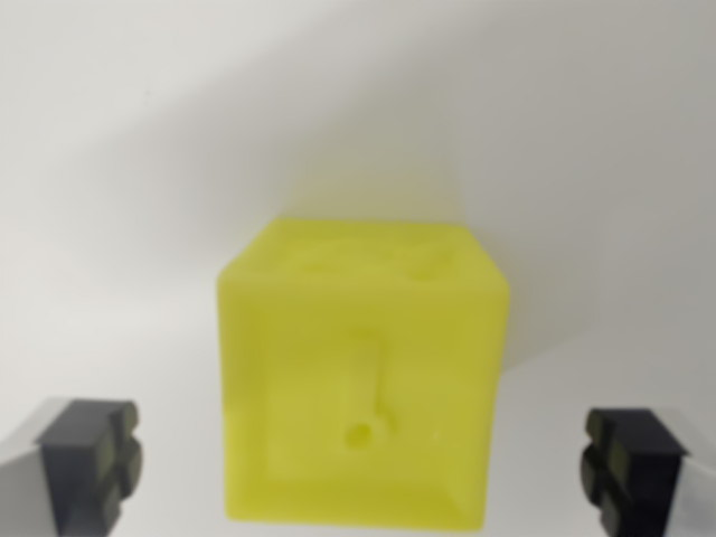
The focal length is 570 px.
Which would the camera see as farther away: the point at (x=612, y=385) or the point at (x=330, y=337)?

The point at (x=612, y=385)

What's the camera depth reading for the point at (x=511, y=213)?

0.147 m

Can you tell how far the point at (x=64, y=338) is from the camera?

0.159 m

